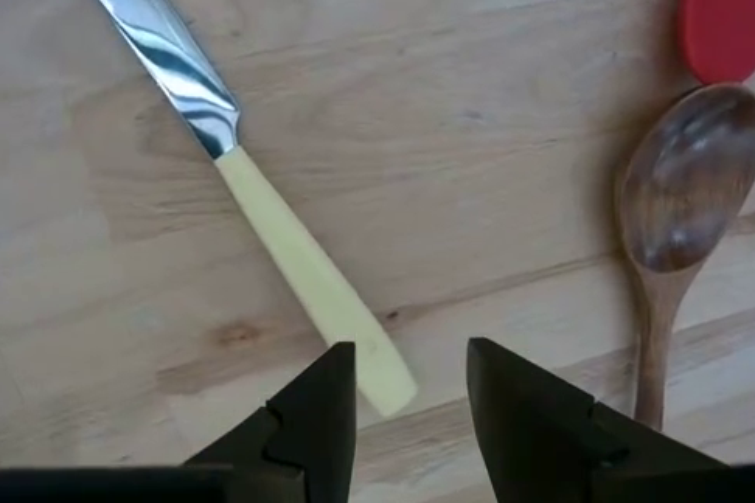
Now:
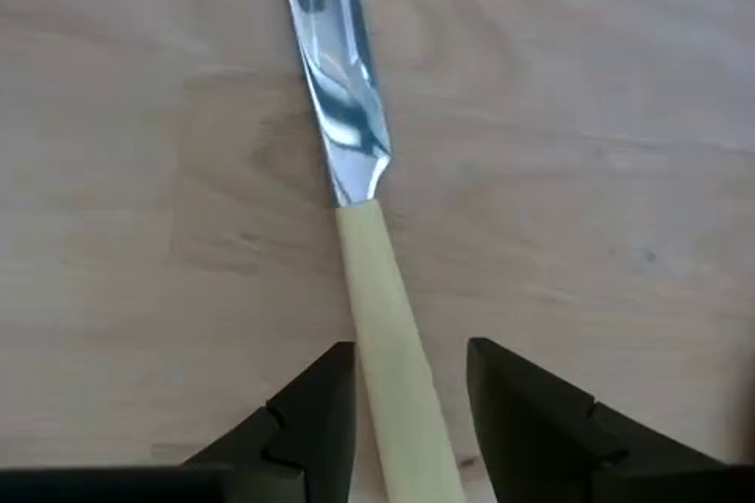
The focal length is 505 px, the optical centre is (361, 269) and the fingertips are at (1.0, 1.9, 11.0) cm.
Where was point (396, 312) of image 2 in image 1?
[289, 227]
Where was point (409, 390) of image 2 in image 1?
[315, 276]
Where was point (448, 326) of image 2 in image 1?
[335, 221]
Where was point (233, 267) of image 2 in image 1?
[162, 231]
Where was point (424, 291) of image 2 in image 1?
[305, 200]
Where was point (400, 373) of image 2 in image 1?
[304, 266]
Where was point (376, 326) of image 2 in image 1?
[279, 242]
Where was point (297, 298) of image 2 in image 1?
[215, 238]
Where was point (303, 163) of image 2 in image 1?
[180, 137]
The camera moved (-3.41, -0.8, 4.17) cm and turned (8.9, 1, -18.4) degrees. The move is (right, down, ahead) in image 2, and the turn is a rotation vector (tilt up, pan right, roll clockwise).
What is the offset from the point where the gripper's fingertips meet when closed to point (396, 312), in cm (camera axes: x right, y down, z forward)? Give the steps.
Match in image 1: (289, 227)
Lens distortion: small
Corrected for the turn = (289, 227) rotated by (-8.9, -1, 18.4) degrees = (285, 282)
Disparity in x = 285 - 396 = -111 px
Pixels from centre = 285 - 361 = -76 px
Depth = (focal length * move right - pixels from centre * move ahead) / disparity = (505 * (-3.41) - (-76) * 4.17) / (-111) = (-1722.05 - (-316.92)) / (-111) = -1405.13 / (-111) = 12.7 cm
Right of the camera = (x - centre x) * depth / focal length = (396 - 361) * 12.7 / 505 = 0.9 cm
Down from the camera = (y - centre y) * depth / focal length = (312 - 269) * 12.7 / 505 = 1.1 cm
Offset = (right, down, depth) - fingertips = (0.9, 1.1, 12.7) - (1.0, 1.9, 11.0) = (-0.1, -0.8, 1.7) cm
Between the fingers? no
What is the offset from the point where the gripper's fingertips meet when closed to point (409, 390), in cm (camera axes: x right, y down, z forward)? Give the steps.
Match in image 1: (315, 276)
Lens distortion: small
Corrected for the turn = (315, 276) rotated by (-8.9, -1, 18.4) degrees = (293, 337)
Disparity in x = 293 - 409 = -116 px
Pixels from centre = 293 - 361 = -68 px
Depth = (focal length * move right - pixels from centre * move ahead) / disparity = (505 * (-3.41) - (-68) * 4.17) / (-116) = (-1722.05 - (-283.56)) / (-116) = -1438.49 / (-116) = 12.4 cm
Right of the camera = (x - centre x) * depth / focal length = (409 - 361) * 12.4 / 505 = 1.2 cm
Down from the camera = (y - centre y) * depth / focal length = (390 - 269) * 12.4 / 505 = 3.0 cm
Offset = (right, down, depth) - fingertips = (1.2, 3.0, 12.4) - (1.0, 1.9, 11.0) = (0.2, 1.1, 1.4) cm
Between the fingers? maybe
